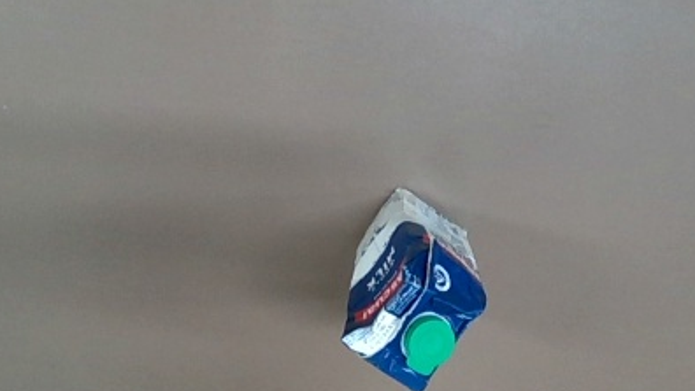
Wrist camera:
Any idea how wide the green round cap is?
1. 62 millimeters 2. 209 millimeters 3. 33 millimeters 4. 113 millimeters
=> 3.
